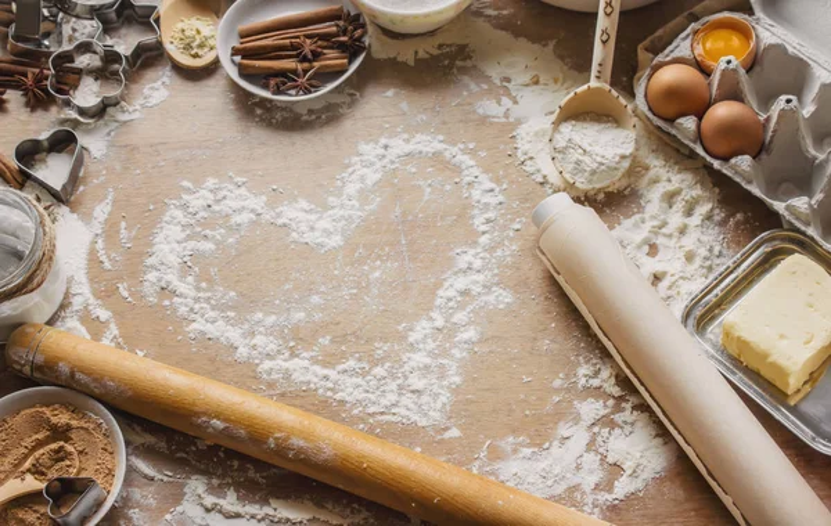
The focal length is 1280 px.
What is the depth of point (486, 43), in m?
0.980
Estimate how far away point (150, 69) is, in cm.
98.0
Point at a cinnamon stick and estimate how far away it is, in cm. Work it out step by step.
Pixel: (290, 67)
Opposite edges: (240, 68), (348, 65)
Span in pixels = sqrt((348 - 240)**2 + (68 - 65)**2) = 108 px
Real span ~ 8.1 cm
Distance from the camera = focal length * real span / span in pixels = 1280 * 8.1 / 108 = 96.0 cm
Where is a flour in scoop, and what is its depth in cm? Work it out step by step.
Pixel: (592, 150)
Opposite edges: (551, 143), (630, 155)
Span in pixels = sqrt((630 - 551)**2 + (155 - 143)**2) = 80 px
Real span ~ 5.8 cm
Distance from the camera = focal length * real span / span in pixels = 1280 * 5.8 / 80 = 92.8 cm
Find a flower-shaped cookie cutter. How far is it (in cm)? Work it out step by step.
Pixel: (107, 67)
Opposite edges: (68, 49), (112, 105)
Span in pixels = sqrt((112 - 68)**2 + (105 - 49)**2) = 71 px
Real span ~ 5.5 cm
Distance from the camera = focal length * real span / span in pixels = 1280 * 5.5 / 71 = 99.2 cm
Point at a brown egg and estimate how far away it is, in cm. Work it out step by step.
Pixel: (731, 130)
Opposite edges: (701, 126), (763, 134)
Span in pixels = sqrt((763 - 701)**2 + (134 - 126)**2) = 63 px
Real span ~ 4.4 cm
Distance from the camera = focal length * real span / span in pixels = 1280 * 4.4 / 63 = 89.4 cm
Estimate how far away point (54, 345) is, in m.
0.859
